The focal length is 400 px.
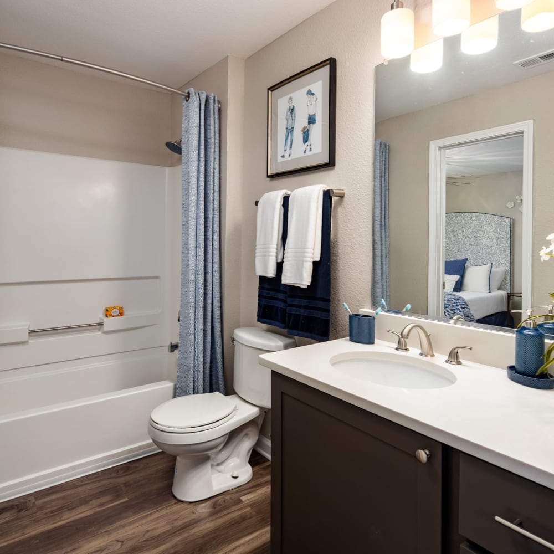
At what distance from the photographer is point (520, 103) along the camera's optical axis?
1229 mm

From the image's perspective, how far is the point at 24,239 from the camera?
2.51 meters

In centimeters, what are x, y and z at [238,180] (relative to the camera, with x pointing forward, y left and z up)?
(250, 24, 61)

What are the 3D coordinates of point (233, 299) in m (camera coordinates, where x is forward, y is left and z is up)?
(2.50, 0.27, -0.14)

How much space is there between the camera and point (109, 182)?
9.22 ft

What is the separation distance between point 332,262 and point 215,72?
5.09ft

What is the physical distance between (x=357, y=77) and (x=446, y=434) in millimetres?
1533

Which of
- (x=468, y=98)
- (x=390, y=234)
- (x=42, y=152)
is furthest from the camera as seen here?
(x=42, y=152)

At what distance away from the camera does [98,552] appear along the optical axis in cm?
157

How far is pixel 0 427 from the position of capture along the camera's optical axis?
1870mm

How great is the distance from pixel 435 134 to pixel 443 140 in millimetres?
49

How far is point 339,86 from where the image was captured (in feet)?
6.08

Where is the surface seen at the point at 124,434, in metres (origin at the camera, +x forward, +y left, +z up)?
(2.24, 0.86, -0.88)

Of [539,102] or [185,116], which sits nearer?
[539,102]

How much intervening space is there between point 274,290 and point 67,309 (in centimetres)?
154

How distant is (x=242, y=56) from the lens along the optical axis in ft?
8.00

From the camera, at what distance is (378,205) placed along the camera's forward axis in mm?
1687

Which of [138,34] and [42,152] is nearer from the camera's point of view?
[138,34]

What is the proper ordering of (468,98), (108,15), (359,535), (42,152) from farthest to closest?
(42,152)
(108,15)
(468,98)
(359,535)

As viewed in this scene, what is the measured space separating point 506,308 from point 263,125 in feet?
5.41

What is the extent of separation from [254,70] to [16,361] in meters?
2.32

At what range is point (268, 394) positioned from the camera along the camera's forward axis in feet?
6.73

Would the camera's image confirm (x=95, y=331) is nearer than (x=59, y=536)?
No
